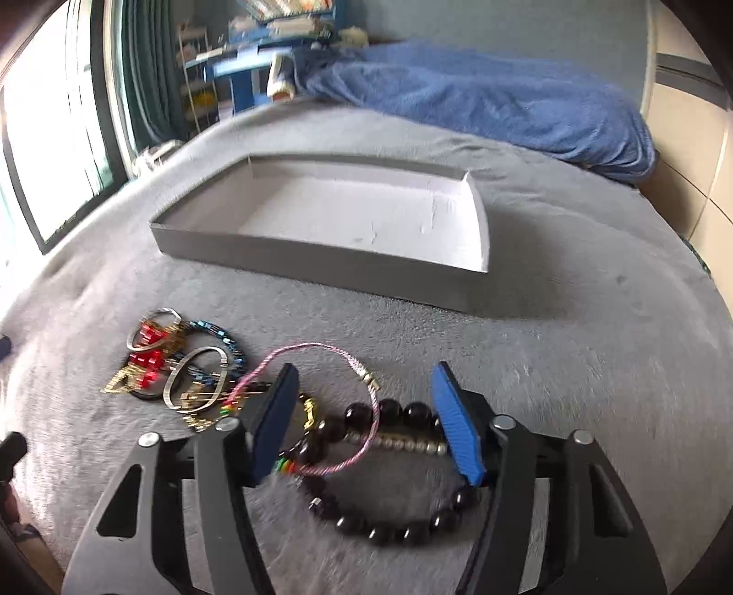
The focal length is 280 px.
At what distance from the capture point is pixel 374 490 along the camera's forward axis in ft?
0.353

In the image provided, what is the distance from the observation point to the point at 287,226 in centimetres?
25.2

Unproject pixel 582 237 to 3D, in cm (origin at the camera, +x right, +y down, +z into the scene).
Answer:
(28.4, -8.1, 27.7)

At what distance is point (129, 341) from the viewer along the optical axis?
15.6 centimetres

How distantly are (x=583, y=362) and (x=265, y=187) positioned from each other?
372mm

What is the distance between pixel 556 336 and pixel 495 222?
156 mm

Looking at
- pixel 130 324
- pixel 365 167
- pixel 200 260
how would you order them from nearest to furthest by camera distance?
1. pixel 130 324
2. pixel 200 260
3. pixel 365 167

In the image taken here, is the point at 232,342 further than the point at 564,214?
No

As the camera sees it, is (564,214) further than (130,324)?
Yes

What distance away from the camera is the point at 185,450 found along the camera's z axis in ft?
0.207

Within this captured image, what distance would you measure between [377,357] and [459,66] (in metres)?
1.092

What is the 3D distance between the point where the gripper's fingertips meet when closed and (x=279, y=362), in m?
0.056

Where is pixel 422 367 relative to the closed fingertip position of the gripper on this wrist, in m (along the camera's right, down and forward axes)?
(0.033, 0.002, 0.026)

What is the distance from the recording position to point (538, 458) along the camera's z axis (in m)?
0.060

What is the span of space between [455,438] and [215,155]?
57.0 centimetres

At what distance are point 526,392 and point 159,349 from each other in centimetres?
23.4

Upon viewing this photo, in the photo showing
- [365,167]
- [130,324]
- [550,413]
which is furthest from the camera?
[365,167]

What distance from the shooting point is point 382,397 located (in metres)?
0.142

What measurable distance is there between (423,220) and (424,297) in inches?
4.35

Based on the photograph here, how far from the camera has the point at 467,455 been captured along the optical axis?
6.9cm

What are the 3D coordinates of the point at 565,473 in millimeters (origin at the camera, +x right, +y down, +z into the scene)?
(53, 46, 49)

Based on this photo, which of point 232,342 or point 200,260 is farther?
point 200,260

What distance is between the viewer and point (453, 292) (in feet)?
0.563

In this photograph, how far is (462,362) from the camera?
6.20 inches

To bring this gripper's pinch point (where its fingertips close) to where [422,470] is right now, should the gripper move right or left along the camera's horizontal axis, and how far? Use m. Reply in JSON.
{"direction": "right", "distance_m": 0.027}

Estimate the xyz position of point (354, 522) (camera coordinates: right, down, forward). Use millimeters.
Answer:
(-4, 93, 90)

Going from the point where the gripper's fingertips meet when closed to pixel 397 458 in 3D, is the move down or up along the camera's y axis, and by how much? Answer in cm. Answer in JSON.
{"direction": "down", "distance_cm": 3.9}
